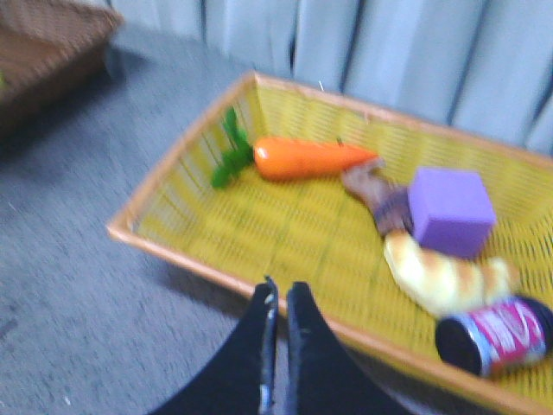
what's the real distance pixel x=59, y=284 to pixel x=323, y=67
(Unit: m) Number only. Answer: 0.457
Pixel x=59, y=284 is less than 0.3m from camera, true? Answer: no
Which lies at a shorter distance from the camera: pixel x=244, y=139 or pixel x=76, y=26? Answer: pixel x=244, y=139
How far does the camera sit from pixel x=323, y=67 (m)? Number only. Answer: 0.630
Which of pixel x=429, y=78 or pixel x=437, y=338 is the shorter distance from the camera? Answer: pixel x=437, y=338
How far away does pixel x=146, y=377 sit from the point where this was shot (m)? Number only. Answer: 0.310
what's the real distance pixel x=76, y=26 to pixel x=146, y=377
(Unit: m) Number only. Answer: 0.516
